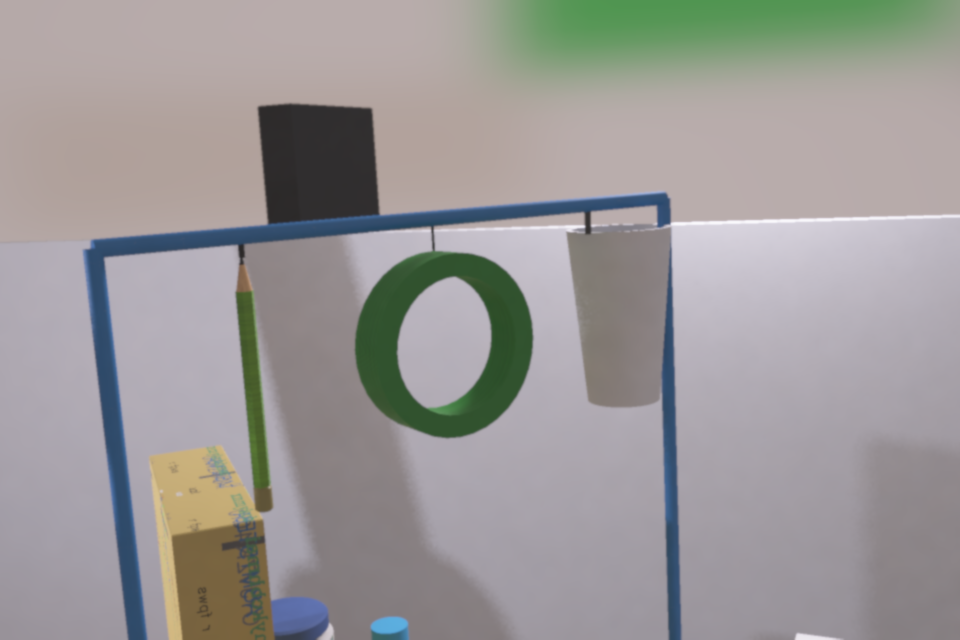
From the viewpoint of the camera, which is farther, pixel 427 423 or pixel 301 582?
pixel 301 582

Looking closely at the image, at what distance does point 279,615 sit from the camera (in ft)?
2.764

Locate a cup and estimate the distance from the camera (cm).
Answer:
[621,309], 62.3 cm

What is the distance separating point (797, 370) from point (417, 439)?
0.457 metres

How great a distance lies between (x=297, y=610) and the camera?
85.0 centimetres

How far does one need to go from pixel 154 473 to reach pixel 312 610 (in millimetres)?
203

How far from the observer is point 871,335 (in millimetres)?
1017

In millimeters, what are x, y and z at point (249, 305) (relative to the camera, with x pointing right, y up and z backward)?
(-115, 7, -502)

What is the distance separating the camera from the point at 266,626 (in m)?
0.627

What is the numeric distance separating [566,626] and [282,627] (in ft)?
1.565

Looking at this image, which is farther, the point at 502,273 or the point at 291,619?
the point at 291,619

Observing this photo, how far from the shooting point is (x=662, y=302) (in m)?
0.635

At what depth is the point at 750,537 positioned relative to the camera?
3.604 ft

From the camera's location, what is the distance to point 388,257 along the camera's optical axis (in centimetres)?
120.9

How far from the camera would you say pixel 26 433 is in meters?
1.481

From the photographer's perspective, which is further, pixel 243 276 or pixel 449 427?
pixel 449 427

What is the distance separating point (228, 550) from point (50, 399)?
0.961m

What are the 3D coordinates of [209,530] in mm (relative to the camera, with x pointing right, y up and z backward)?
(-163, -127, -607)
